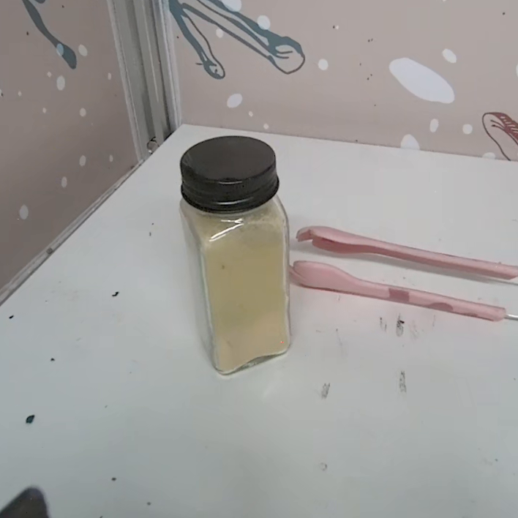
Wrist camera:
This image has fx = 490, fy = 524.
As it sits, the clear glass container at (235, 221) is 106 millimetres tall.
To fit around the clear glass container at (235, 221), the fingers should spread 43 millimetres.
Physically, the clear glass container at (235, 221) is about 108 millimetres in length.
